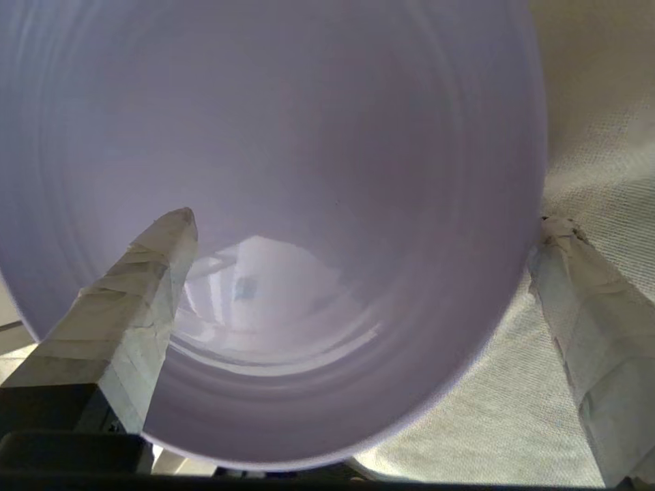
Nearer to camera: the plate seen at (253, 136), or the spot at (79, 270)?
plate seen at (253, 136)
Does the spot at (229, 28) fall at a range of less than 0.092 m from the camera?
No
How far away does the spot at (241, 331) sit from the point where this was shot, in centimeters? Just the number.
15.3
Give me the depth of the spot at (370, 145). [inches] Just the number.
5.0
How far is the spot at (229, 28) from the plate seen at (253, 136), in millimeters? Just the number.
35
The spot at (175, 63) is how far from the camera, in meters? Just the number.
0.152
